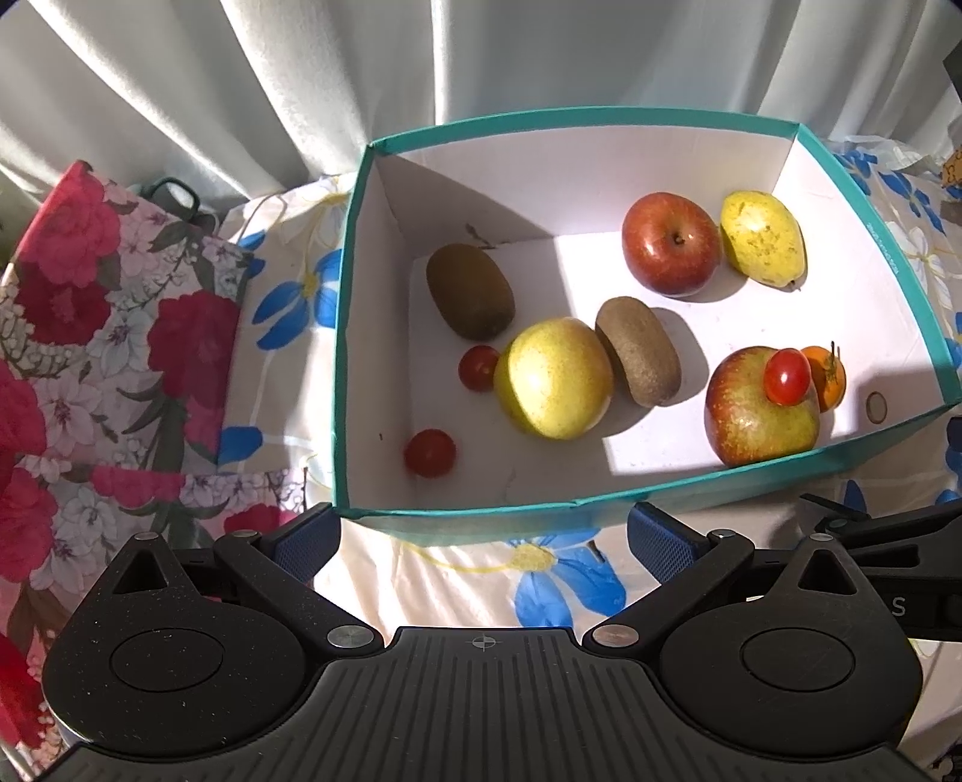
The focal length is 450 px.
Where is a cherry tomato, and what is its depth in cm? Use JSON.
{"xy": [428, 452], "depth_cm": 23.9}
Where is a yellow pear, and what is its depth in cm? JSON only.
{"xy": [552, 376], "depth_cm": 21.0}
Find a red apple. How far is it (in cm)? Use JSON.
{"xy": [669, 237], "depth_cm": 24.0}
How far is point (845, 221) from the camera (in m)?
0.192
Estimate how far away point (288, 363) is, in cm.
29.9
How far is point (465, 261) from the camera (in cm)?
26.8
